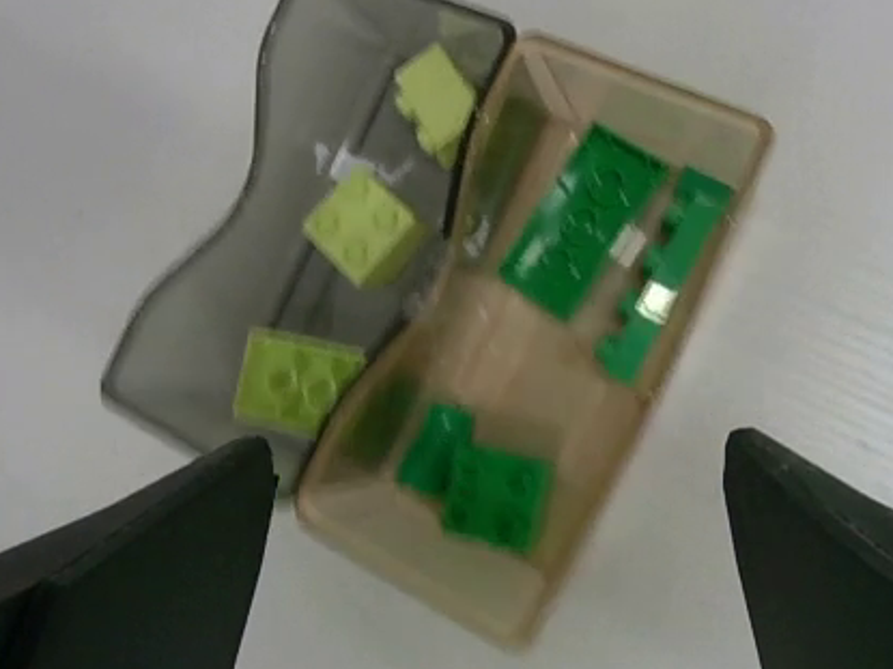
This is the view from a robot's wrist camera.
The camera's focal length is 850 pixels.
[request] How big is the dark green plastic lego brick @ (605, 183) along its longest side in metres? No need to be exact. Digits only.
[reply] 0.06
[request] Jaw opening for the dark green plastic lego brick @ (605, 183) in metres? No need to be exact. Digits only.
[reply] 0.03
